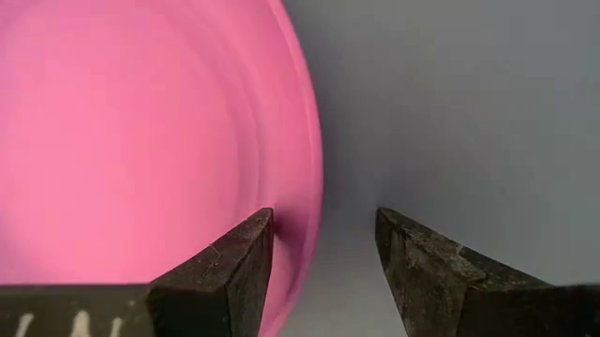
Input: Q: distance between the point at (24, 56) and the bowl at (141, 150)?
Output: about 6.4 centimeters
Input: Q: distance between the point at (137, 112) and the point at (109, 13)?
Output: about 3.9 centimeters
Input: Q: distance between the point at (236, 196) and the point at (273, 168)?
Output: about 2.0 centimeters
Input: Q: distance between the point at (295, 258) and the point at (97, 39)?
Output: about 11.5 centimeters
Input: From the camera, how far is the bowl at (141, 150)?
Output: about 12.3 centimeters
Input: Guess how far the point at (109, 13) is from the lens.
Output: about 11.6 centimeters
